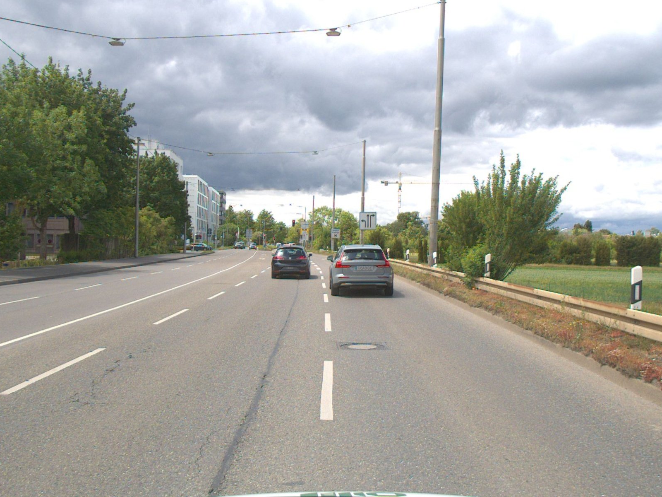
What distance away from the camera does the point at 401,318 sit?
45.1 feet

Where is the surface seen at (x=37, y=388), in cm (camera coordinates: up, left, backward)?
(-139, 308, -695)

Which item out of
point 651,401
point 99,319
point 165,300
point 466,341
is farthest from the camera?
point 165,300

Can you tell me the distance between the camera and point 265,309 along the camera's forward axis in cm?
1548

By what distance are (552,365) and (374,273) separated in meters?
10.4

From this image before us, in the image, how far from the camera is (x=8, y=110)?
32.2 metres

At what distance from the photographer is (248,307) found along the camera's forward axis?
16.0 m

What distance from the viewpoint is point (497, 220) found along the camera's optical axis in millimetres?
17135

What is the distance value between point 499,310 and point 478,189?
16.3ft

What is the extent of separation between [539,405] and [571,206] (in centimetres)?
1081

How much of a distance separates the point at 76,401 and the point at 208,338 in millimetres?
4249

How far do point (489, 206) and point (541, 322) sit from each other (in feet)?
27.3

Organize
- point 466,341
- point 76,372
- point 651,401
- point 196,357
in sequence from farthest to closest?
point 466,341 > point 196,357 > point 76,372 > point 651,401

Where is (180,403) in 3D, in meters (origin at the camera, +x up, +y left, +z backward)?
(-1.42, 1.46, -6.44)

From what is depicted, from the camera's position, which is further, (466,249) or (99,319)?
(466,249)

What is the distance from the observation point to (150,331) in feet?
38.0

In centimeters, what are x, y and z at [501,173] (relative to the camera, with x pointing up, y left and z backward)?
(180, -430, -1697)

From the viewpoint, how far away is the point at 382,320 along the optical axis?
1336 centimetres

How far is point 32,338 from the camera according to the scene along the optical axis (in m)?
10.5

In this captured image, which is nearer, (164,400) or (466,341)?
(164,400)

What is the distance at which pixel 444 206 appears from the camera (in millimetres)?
21509

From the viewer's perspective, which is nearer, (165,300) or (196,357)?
(196,357)

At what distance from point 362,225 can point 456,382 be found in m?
52.2
